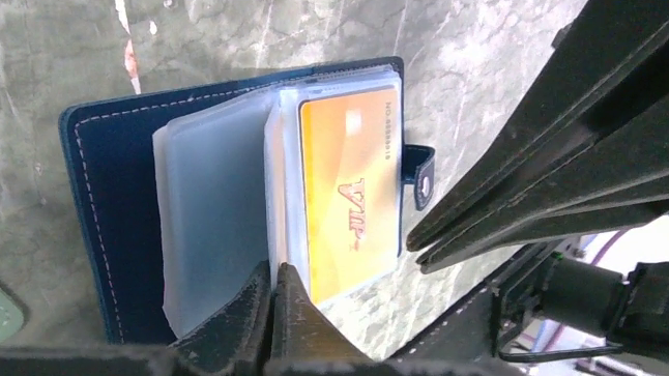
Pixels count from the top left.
the card holder near (x=107, y=127) distance from lens = 12.4 centimetres
max dimension of the orange card = 8.5 centimetres
depth to the orange card = 17.9 centimetres
